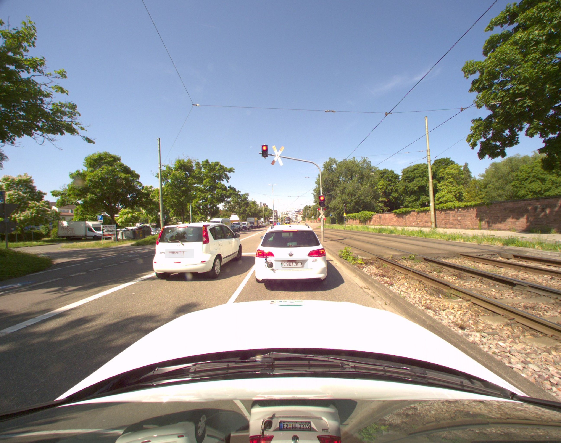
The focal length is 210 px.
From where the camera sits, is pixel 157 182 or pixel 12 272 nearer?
pixel 12 272

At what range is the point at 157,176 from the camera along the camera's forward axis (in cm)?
2431

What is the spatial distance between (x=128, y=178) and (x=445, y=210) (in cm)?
3182

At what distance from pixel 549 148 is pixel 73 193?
34889 mm

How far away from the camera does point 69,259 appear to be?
1198 centimetres

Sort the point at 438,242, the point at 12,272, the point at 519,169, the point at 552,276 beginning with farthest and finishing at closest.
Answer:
the point at 519,169, the point at 438,242, the point at 12,272, the point at 552,276

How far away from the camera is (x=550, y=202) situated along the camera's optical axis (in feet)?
37.9

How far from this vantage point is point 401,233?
52.1ft

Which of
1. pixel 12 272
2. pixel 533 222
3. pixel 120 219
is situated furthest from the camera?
pixel 120 219

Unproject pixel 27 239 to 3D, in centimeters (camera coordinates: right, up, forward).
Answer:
(-3719, -276, 3042)

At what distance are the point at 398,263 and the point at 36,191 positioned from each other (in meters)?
45.5

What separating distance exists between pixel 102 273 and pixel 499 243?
1520cm

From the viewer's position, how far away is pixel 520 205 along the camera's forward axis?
1307cm

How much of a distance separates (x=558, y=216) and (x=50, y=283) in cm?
2224

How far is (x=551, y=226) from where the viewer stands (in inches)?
455

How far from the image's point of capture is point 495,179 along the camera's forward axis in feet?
200

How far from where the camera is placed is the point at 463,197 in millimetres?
66002

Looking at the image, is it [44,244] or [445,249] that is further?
[44,244]

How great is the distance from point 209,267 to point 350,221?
4659 cm

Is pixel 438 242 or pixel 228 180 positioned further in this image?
pixel 228 180

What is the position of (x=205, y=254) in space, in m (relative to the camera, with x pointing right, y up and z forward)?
(-2.04, -0.87, 5.40)

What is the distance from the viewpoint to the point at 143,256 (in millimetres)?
11452

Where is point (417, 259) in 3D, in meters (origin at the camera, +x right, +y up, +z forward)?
(4.69, -1.37, 7.42)
